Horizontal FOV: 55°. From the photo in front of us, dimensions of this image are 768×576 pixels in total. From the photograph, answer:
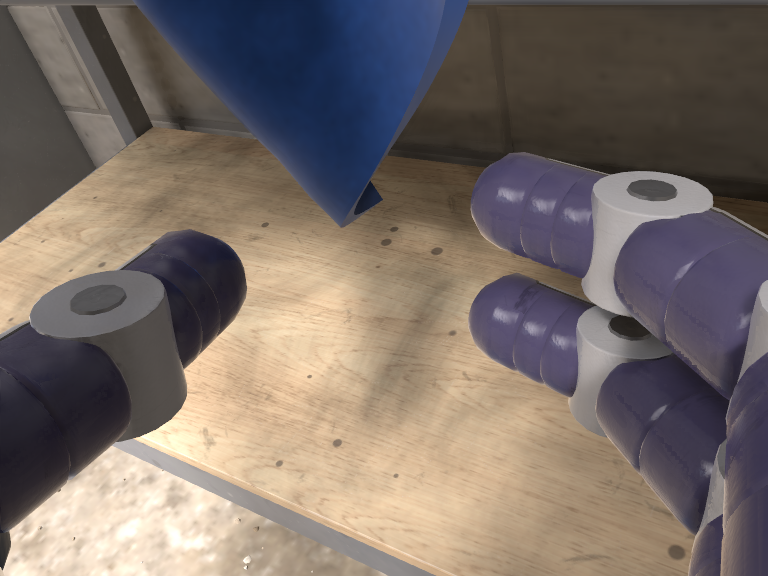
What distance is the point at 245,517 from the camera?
0.957m

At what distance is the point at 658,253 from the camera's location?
0.092m

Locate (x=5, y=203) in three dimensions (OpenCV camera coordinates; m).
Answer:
(-0.771, -0.172, 1.490)

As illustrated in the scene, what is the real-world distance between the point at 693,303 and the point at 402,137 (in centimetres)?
105.7

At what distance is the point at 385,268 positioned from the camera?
884 millimetres

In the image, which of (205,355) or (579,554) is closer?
(579,554)

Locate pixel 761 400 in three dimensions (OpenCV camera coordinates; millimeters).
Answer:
(35, 10, 67)

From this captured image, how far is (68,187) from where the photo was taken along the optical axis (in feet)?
5.259

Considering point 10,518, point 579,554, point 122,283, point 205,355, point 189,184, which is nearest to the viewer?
point 10,518

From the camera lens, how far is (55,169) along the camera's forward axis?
1.569m

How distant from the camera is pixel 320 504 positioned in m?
0.654

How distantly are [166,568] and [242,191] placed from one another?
1.741 feet

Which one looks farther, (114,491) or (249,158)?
(249,158)

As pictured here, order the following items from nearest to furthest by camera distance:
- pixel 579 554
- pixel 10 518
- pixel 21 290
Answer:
pixel 10 518, pixel 579 554, pixel 21 290

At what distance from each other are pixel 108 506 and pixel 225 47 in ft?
3.309

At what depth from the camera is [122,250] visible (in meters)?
1.044

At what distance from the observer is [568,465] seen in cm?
62.8

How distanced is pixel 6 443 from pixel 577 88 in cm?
91.4

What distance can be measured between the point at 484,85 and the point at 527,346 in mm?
909

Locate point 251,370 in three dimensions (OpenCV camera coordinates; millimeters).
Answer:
(-145, 90, 802)

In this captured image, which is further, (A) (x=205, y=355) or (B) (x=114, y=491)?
(B) (x=114, y=491)

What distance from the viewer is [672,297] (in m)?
0.088
